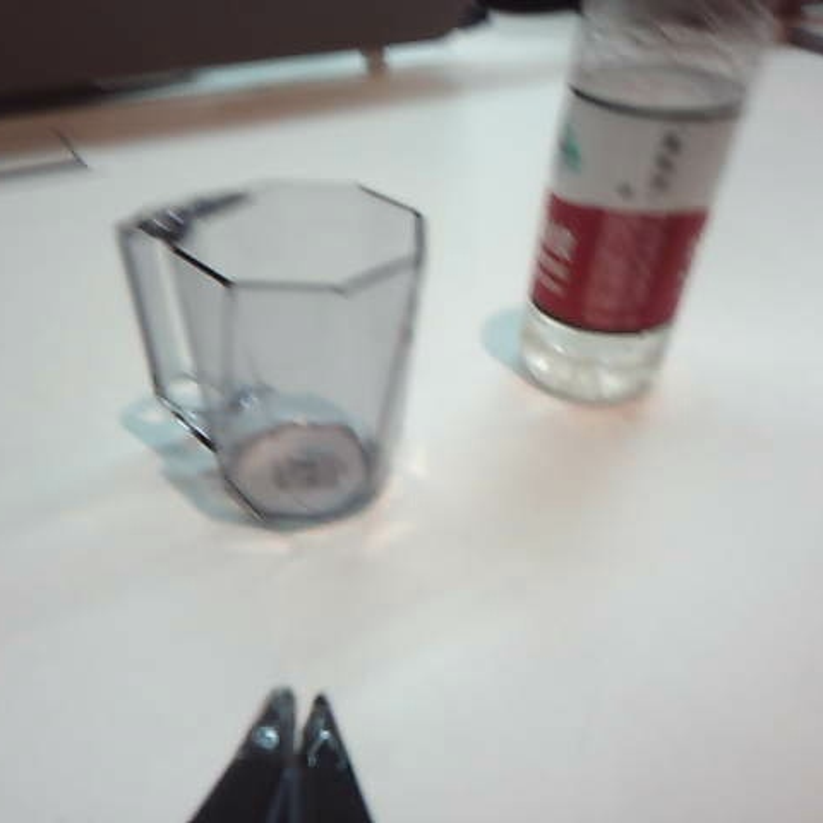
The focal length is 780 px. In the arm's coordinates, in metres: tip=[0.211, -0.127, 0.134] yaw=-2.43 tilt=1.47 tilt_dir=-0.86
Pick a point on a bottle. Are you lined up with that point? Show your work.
Bottle: pixel (664, 67)
Going straight down, the gripper lands: below the picture
Offset right in the picture ≈ 0.104 m
Offset up in the picture ≈ 0.226 m
Picture right, in the arm's axes = (cos(yaw), sin(yaw)) = (cos(-2.43), sin(-2.43)) = (-0.757, -0.653)
Picture up, in the arm's axes = (-sin(yaw), cos(yaw)) = (0.653, -0.757)
Move = offset right × picture right + offset up × picture up = 0.104 × (-0.757, -0.653) + 0.226 × (0.653, -0.757) = (0.069, -0.239) m
Target = tip + move = (0.211, -0.127) + (0.069, -0.239) = (0.280, -0.366) m
Length of the move = √(0.069² + (-0.239)²) = 0.249 m
Lined up (within 0.02 m)? 0.249 ≥ 0.02, so no
